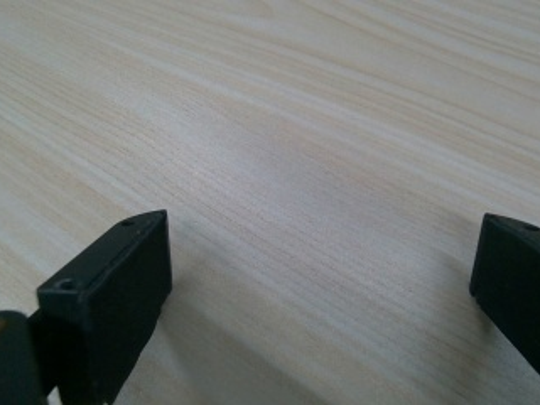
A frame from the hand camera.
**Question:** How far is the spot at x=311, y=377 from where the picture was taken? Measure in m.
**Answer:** 0.094m

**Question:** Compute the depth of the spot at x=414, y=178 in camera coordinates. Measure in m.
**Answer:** 0.120m

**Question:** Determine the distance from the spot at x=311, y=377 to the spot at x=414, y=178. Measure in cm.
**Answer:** 7.0cm

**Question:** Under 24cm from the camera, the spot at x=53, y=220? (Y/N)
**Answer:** Y

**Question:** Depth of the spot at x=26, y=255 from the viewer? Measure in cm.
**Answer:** 11.3cm

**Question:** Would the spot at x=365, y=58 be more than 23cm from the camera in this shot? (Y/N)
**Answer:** N

